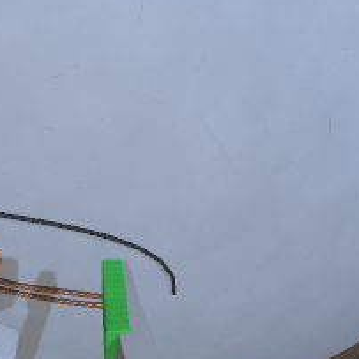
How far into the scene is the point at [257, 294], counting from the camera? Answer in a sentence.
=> It's roughly 297 mm from the lens.
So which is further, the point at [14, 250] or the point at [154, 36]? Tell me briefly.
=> The point at [14, 250].
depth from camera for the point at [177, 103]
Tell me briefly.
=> Somewhere near 173 mm.
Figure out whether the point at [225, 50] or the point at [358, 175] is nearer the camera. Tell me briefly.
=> The point at [225, 50], by the look of it.
